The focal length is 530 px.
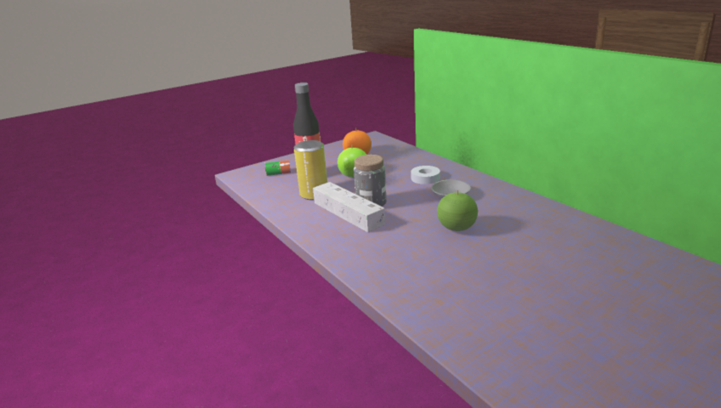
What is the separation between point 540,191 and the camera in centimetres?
135.4

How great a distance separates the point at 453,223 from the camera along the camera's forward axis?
3.231 ft

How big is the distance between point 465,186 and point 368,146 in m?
0.32

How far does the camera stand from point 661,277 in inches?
33.05

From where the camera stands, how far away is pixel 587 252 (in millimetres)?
921

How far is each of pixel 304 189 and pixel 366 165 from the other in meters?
0.18

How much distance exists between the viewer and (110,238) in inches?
96.35

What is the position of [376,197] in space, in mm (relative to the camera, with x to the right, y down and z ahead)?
(33, -13, 1107)

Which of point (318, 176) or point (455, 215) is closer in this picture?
point (455, 215)

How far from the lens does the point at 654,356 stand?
68.6cm

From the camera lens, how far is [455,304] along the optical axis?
0.81m

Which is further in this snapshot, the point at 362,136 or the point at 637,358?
the point at 362,136

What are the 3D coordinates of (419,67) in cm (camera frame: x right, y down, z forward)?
(18.0, -41.7, 160.9)

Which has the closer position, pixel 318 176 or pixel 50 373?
pixel 318 176

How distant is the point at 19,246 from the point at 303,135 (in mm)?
1906

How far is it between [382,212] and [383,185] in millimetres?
89

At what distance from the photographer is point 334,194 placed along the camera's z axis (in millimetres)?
1117
